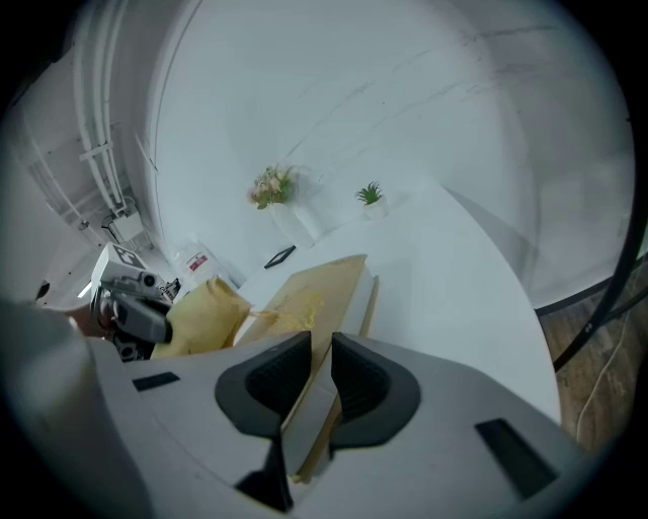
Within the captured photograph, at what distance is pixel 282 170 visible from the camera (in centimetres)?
48.7

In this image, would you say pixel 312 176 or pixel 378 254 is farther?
pixel 312 176

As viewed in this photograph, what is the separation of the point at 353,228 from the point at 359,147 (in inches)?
9.18

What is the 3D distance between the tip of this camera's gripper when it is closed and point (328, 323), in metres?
0.027

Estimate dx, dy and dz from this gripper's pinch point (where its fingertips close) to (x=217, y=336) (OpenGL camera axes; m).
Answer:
(-0.084, -0.015, -0.002)

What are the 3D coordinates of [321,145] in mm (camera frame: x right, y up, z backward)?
(-4, 336, -402)

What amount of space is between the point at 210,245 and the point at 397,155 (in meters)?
1.454

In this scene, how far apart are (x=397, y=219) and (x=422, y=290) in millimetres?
217

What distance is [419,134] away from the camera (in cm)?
28.5

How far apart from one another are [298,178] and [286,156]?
8.9 cm

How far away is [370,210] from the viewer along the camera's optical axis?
0.373 metres

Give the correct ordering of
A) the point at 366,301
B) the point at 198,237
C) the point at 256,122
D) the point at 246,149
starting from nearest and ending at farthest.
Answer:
the point at 366,301 → the point at 256,122 → the point at 246,149 → the point at 198,237

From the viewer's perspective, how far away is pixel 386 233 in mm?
297

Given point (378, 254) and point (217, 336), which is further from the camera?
point (378, 254)

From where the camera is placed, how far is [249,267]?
103.8 centimetres

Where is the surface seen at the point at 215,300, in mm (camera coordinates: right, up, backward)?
(-94, -38, -115)

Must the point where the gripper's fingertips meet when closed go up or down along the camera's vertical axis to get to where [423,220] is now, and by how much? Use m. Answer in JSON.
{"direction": "up", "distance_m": 0.120}

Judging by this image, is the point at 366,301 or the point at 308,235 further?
the point at 308,235

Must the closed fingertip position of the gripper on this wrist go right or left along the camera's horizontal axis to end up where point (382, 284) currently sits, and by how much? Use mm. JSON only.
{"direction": "right", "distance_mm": 86}

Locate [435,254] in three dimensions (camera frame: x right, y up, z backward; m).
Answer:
(0.145, 0.003, -0.170)

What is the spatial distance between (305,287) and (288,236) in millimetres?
377

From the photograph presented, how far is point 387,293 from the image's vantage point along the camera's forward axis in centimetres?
17.6

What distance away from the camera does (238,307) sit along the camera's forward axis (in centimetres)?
12.5

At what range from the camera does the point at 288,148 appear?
1.456ft

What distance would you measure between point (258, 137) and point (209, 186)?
0.499m

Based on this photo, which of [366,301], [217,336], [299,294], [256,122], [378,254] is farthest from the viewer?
[256,122]

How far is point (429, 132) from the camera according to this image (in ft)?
0.887
